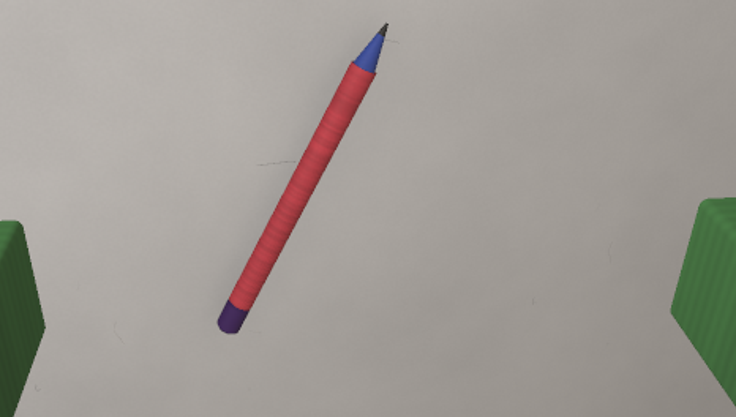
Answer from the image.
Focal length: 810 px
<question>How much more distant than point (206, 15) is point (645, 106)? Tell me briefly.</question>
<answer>2.5 in.</answer>
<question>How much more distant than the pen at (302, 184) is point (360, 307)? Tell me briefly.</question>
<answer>1.5 in.</answer>
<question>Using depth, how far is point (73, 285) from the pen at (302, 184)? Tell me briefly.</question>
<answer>Best guess: 2.7 in.</answer>
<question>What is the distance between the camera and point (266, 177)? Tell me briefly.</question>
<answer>Around 8.4 in.</answer>
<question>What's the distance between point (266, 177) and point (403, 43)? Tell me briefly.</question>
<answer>2.0 in or so.</answer>
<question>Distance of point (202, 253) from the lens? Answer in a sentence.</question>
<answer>It's roughly 8.6 in from the lens.</answer>
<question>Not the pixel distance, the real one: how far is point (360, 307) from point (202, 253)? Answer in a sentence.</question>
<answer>They're about 2.2 in apart.</answer>
